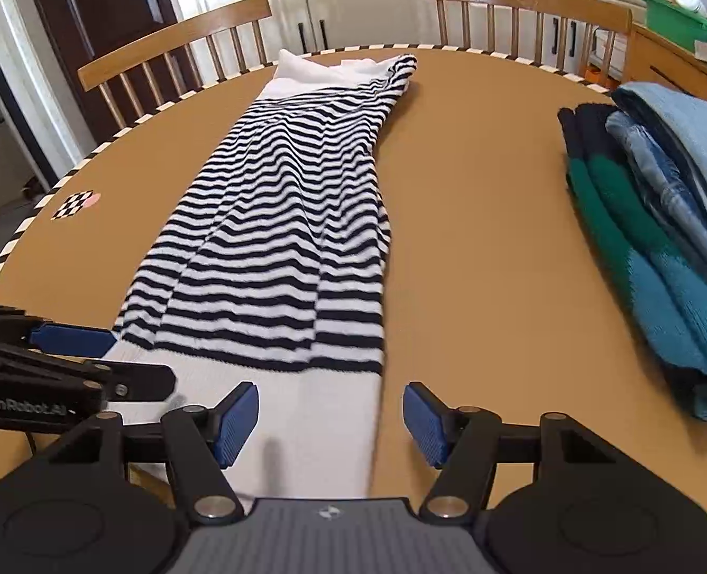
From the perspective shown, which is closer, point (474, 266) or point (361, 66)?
point (474, 266)

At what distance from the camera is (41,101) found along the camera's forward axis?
1.388 meters

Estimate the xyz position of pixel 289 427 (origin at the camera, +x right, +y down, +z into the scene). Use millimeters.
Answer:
(-32, 71, 188)

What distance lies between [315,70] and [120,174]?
0.983 ft

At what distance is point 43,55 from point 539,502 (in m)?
2.344

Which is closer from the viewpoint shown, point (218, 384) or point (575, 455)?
point (575, 455)

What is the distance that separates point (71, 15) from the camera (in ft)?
3.992

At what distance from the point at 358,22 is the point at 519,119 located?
951 millimetres

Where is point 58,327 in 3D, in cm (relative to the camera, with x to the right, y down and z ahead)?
(-17.4, 2.3, 18.5)

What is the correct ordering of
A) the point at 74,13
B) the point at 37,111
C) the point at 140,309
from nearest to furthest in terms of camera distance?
1. the point at 140,309
2. the point at 74,13
3. the point at 37,111

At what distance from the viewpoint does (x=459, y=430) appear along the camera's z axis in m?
0.092

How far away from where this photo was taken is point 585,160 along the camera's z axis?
0.870 feet

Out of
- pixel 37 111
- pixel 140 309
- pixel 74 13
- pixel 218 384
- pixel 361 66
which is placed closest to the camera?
pixel 218 384

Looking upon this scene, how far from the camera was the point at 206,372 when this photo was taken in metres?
0.215

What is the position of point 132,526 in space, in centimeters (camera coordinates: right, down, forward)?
(-3.2, 3.6, 4.4)

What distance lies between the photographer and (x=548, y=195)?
0.960 ft

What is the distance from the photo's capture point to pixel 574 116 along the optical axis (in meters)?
0.294

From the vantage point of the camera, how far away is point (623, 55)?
76.2cm

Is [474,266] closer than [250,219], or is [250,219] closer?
[474,266]

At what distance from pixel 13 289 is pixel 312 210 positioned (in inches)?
13.09

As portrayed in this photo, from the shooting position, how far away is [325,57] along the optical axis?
0.608m

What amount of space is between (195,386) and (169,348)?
0.123 ft

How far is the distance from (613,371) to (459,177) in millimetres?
201
